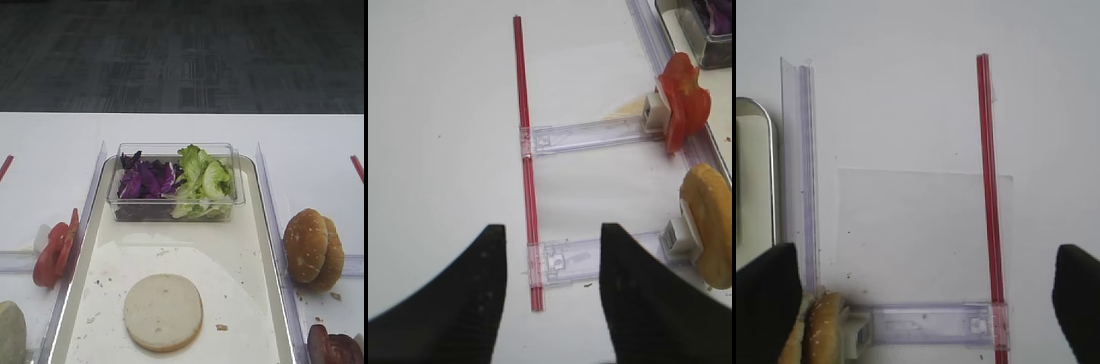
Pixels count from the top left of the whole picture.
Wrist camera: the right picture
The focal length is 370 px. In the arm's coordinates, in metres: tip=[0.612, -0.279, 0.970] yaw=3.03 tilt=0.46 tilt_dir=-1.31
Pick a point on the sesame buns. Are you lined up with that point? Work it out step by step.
Sesame buns: at (816, 333)
Where the gripper would land: (966, 220)
Offset right in the picture ≈ -0.098 m
Offset up in the picture ≈ -0.074 m
Picture right, in the arm's axes = (cos(yaw), sin(yaw)) = (cos(3.03), sin(3.03)) = (-0.994, 0.111)
Picture up, in the arm's axes = (-sin(yaw), cos(yaw)) = (-0.111, -0.994)
Move = offset right × picture right + offset up × picture up = -0.098 × (-0.994, 0.111) + (-0.074) × (-0.111, -0.994) = (0.106, 0.063) m
Target = tip + move = (0.612, -0.279) + (0.106, 0.063) = (0.718, -0.216) m
Distance to move = √(0.106² + 0.063²) = 0.123 m
Lined up (within 0.02 m)? 0.123 ≥ 0.02, so no
